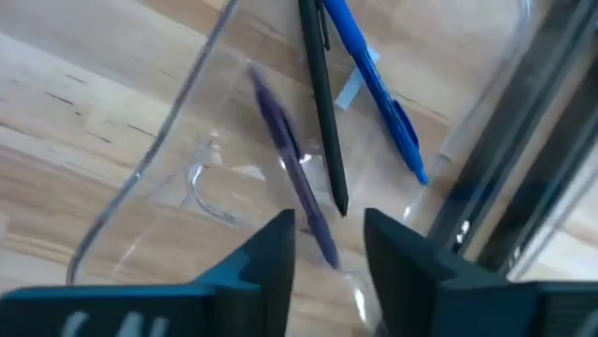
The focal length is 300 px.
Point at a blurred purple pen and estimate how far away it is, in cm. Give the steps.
Pixel: (291, 168)
Edge pixels: (253, 66), (338, 268)
Apparent size = sqrt((338 - 253)^2 + (268 - 66)^2) = 219 px
Real size ≈ 15.2 cm
Distance from the camera = focal length * real size / apparent size = 300 * 15.2 / 219 = 20.8 cm
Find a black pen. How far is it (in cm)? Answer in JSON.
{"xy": [321, 111], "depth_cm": 18.8}
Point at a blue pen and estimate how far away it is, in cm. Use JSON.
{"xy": [379, 94], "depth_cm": 18.8}
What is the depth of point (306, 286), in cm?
22.4
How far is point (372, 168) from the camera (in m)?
0.212
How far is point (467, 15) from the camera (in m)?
0.197
